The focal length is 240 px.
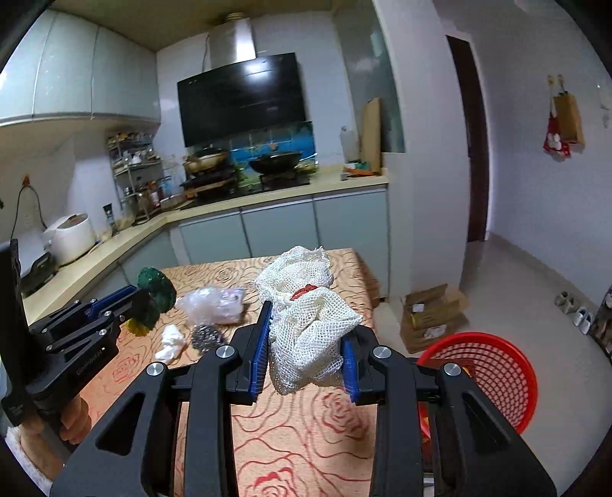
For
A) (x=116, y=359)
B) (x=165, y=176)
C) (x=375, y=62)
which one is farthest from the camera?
(x=165, y=176)

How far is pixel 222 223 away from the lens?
114.2 centimetres

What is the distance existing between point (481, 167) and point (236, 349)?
2.392 metres

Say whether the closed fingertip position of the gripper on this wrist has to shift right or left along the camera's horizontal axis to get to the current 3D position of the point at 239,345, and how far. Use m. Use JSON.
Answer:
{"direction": "left", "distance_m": 0.027}

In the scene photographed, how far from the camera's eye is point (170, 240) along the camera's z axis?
45.64 inches

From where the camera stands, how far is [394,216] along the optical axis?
1.094m

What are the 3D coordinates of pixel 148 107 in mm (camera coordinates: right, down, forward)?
(-1098, -1020, 1164)

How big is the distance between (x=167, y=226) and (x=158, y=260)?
21.8 centimetres

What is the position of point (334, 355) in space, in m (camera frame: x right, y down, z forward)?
(0.013, 0.044, 0.092)

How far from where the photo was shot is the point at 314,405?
24.5cm

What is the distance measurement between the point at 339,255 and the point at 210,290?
13.59 inches

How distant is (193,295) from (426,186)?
896 mm

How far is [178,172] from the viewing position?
149.7cm

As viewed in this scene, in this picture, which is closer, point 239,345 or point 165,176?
point 239,345

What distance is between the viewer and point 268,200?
1.113 metres

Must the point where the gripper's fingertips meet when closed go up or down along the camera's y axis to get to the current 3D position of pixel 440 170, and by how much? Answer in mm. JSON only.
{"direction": "up", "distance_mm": 366}

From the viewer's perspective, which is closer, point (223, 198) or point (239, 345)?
point (239, 345)

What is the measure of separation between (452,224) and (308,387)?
3.169 ft

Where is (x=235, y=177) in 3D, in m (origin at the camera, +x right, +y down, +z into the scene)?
(-0.454, -0.487, 1.457)

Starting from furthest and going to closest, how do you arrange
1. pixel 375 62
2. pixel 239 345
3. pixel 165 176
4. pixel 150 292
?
pixel 165 176 > pixel 375 62 > pixel 150 292 > pixel 239 345

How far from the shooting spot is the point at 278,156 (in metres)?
1.153

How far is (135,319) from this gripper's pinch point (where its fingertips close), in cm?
14.9

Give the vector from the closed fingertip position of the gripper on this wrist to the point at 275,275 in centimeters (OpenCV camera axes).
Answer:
(-1.7, -2.3, 0.0)

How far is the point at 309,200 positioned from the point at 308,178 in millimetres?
265

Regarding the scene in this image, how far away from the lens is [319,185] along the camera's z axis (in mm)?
1095

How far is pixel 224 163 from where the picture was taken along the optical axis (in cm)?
129.4

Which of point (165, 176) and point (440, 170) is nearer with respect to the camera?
point (440, 170)
